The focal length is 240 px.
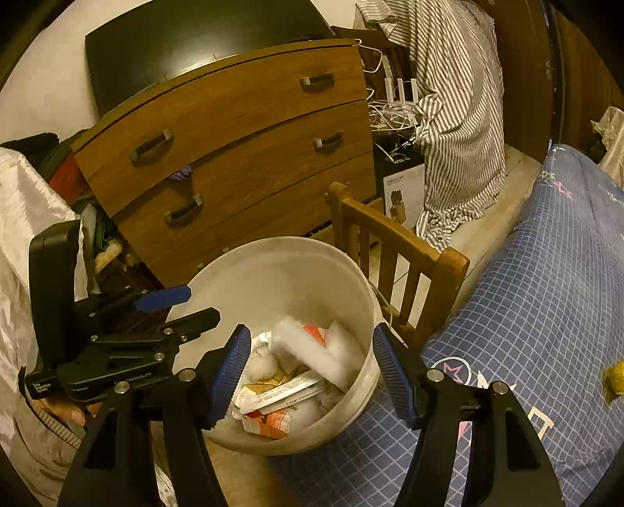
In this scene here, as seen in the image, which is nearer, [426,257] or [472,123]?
[426,257]

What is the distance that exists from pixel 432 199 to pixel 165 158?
0.999 meters

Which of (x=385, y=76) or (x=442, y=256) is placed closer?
(x=442, y=256)

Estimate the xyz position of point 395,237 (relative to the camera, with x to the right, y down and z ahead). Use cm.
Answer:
(11.0, -3.8, 29.8)

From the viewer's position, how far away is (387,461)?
13.5 centimetres

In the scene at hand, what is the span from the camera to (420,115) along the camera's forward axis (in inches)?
31.27

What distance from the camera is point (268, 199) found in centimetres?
62.7

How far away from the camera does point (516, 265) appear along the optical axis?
232 millimetres

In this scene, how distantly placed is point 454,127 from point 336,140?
59.7 centimetres

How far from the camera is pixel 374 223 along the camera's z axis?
1.070ft

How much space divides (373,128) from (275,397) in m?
0.809

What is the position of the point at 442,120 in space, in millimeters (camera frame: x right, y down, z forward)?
(552, -616, 760)

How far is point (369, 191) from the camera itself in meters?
0.814

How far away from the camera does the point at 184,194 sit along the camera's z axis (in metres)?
0.489

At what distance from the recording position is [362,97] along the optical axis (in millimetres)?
576

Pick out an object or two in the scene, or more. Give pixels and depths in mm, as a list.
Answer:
- wooden chair [394,242]: 306 mm
- striped cloth [452,117]: 751 mm

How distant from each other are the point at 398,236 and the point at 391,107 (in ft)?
3.010

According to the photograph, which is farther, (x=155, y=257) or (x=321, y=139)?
(x=321, y=139)
